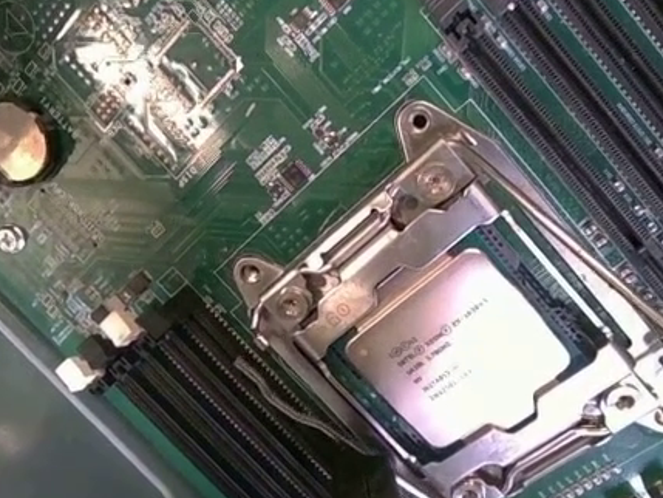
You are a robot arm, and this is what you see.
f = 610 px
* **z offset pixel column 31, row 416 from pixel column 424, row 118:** 22mm
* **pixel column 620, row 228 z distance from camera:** 137mm
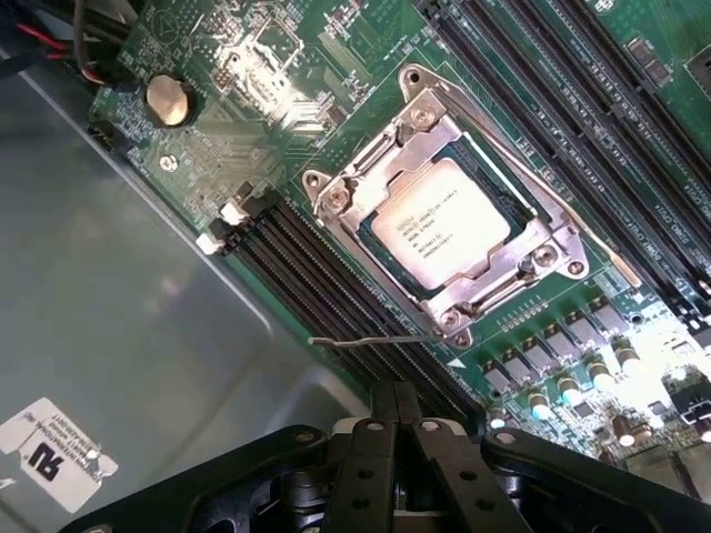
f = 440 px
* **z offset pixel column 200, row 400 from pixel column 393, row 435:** 56mm
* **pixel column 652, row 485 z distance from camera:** 81mm
